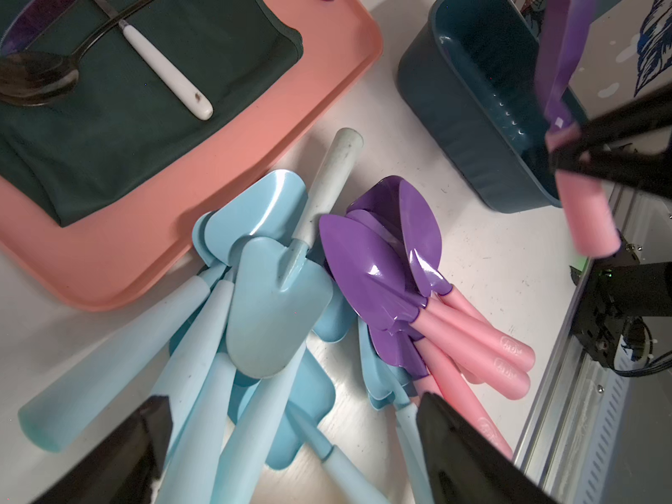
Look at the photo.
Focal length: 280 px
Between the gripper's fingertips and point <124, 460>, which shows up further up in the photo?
In the photo, the gripper's fingertips appear further up.
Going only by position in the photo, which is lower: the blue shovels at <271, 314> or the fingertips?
The fingertips are lower in the photo.
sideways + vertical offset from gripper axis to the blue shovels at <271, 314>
Shift 16 millimetres left and 41 millimetres down.
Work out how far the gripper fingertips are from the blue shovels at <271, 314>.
That's about 104 millimetres.
